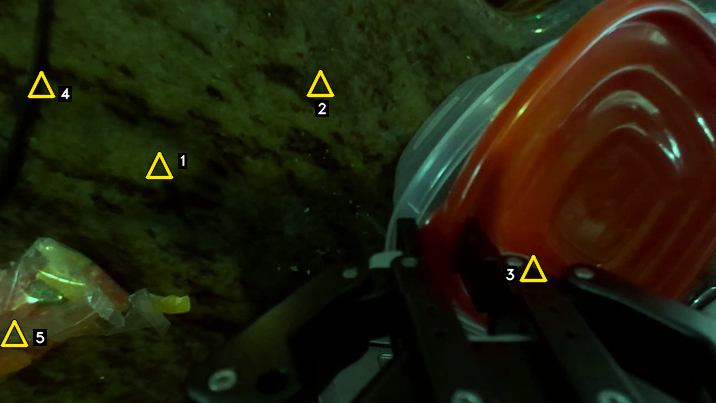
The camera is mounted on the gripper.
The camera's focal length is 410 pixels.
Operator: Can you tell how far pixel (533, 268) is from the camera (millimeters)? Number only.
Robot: 126
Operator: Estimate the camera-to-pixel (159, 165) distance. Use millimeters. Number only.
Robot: 234
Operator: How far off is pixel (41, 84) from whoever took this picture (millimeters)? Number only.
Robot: 201
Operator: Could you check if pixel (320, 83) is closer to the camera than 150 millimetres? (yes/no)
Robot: No.
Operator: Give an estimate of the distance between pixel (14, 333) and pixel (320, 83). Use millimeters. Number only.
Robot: 214
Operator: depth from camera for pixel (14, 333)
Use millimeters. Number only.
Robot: 220
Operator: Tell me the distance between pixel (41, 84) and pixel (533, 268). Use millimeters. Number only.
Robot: 236
